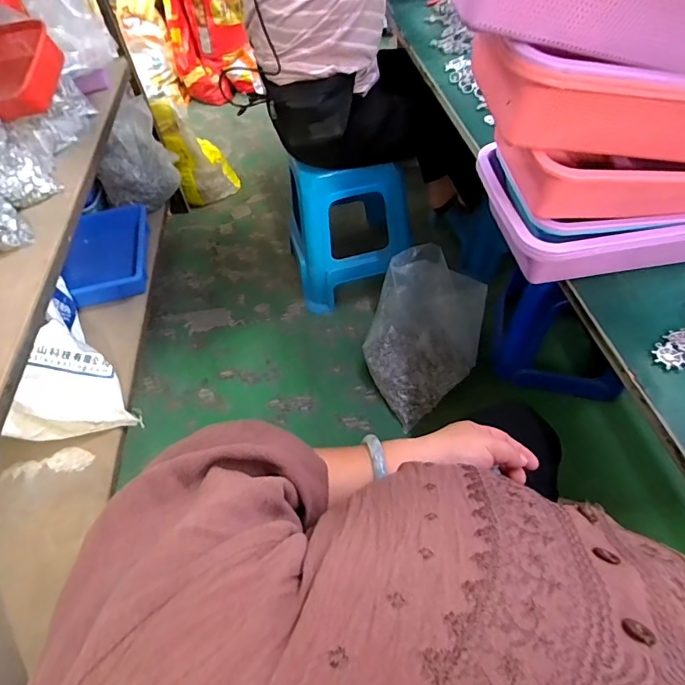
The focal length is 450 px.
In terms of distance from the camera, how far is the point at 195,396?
4.498 feet

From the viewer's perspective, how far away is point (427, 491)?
25.8cm

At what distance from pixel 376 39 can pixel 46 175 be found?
80.9cm

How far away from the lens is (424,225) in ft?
5.457

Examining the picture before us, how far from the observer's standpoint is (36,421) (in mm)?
1001

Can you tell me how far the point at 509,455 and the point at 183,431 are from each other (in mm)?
1096

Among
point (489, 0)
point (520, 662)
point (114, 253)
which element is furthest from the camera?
point (114, 253)

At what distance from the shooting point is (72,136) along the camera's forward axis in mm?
1148

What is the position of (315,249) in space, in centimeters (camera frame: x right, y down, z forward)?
(-8.4, -28.9, 138.8)

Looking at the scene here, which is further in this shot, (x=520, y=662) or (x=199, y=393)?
(x=199, y=393)

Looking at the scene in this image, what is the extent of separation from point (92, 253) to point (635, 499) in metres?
1.735

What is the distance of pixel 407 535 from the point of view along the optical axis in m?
0.212

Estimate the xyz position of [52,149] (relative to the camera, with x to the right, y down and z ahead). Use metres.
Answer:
(-0.691, -0.461, 1.068)

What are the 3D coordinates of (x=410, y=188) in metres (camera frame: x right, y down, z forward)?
(0.236, -0.536, 1.559)

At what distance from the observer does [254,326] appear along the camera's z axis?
1.508 metres

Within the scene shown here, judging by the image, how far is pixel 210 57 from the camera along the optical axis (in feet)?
7.595

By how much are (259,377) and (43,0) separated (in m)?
1.124

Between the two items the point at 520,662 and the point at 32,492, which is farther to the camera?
the point at 32,492

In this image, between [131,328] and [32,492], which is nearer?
[32,492]

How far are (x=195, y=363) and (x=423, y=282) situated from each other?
772 mm

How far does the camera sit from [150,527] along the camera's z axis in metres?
0.231

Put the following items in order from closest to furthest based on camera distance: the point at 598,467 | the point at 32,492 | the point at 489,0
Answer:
1. the point at 489,0
2. the point at 32,492
3. the point at 598,467

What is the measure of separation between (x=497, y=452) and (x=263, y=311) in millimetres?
1214
